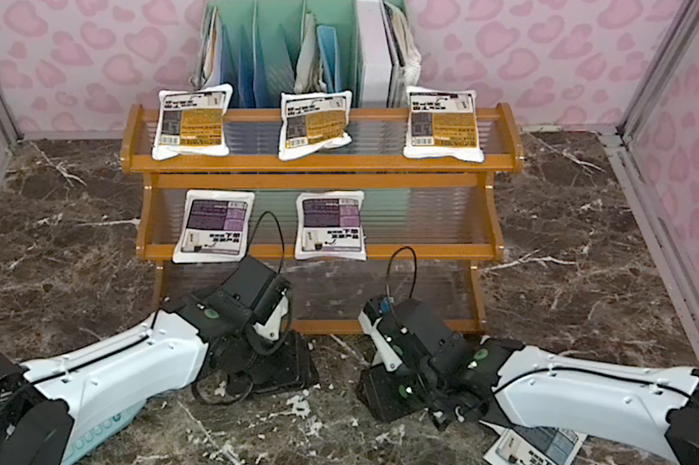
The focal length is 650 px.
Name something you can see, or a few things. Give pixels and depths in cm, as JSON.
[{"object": "green file organizer", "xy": [365, 47], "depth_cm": 97.6}]
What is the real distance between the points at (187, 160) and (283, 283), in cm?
19.7
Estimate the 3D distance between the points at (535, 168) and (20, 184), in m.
0.936
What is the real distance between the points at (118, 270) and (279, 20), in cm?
49.2
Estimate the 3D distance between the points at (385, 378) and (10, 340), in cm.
56.4
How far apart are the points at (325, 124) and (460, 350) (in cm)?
30.8
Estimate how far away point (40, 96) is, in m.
1.212
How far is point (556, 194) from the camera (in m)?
1.145
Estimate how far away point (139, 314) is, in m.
1.000
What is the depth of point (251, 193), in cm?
93.3
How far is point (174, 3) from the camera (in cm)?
107.1
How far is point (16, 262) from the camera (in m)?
1.059
